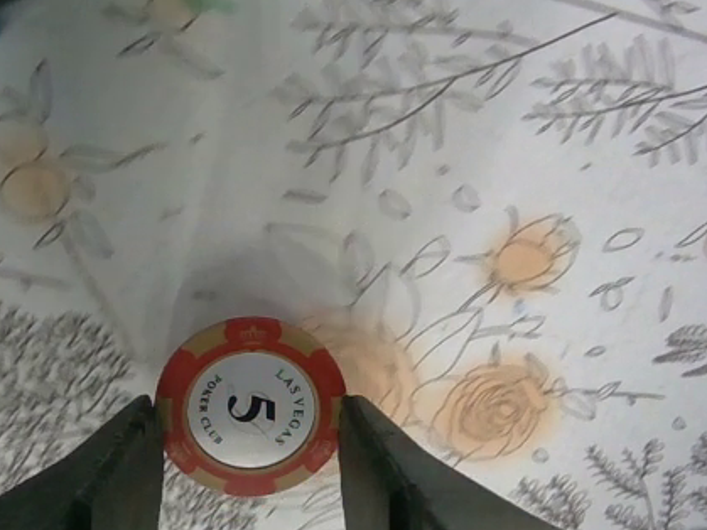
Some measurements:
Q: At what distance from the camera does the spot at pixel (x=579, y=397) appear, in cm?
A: 18.4cm
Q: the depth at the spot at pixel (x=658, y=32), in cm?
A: 15.7cm
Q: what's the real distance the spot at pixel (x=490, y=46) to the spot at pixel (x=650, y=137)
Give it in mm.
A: 42mm
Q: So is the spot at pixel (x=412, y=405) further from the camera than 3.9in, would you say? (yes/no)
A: Yes
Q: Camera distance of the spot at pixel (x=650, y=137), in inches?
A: 6.5in
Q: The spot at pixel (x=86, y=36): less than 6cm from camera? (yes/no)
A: No
